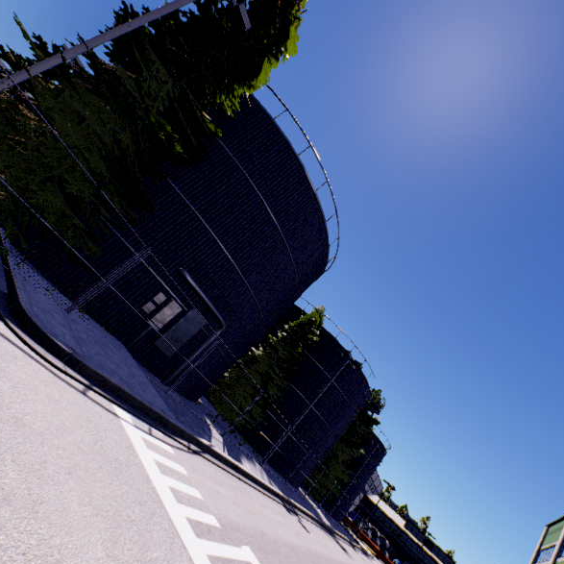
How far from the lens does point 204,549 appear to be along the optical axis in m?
4.76

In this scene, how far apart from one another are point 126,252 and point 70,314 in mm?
4034

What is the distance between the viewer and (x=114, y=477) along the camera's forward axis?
4326mm

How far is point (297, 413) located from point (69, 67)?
26.9m

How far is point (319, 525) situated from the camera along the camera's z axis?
20.6 meters

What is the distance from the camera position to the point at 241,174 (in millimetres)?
14665

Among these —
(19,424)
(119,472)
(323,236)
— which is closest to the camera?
(19,424)

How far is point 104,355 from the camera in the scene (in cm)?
830

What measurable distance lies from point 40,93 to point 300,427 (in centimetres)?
2762

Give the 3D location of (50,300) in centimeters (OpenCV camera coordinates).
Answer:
(-639, 51, 840)

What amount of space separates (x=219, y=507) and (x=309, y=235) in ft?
45.0

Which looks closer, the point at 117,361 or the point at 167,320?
the point at 117,361

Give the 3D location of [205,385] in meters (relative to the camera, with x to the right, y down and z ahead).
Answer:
(-4.41, 5.96, 17.39)

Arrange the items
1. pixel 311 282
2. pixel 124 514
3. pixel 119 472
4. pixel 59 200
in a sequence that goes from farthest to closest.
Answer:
pixel 311 282, pixel 59 200, pixel 119 472, pixel 124 514

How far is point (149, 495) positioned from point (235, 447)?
13.7 metres

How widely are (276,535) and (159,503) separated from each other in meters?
6.31

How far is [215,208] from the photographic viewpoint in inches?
555

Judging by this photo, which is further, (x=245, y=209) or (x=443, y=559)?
(x=443, y=559)

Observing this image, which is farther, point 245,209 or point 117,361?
point 245,209

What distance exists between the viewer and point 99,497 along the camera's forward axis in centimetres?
367

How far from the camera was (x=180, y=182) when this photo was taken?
13502mm

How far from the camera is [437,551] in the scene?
6527cm

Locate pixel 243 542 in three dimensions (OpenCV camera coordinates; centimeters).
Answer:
(-83, 561, 643)
